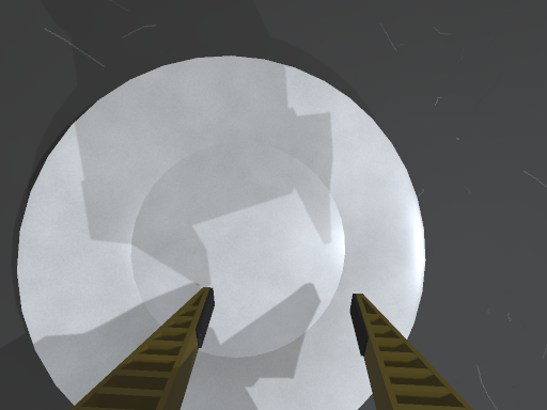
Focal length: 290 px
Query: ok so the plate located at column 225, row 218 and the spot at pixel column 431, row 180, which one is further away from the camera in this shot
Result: the spot at pixel column 431, row 180
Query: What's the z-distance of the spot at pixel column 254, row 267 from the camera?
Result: 16.3cm
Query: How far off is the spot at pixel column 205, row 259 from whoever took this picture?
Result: 15.8cm
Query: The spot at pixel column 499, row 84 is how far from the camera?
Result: 21.1cm
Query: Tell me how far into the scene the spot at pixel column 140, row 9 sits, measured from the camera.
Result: 16.8cm
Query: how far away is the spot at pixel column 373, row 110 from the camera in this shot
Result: 19.0cm
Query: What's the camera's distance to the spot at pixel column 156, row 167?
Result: 15.6cm
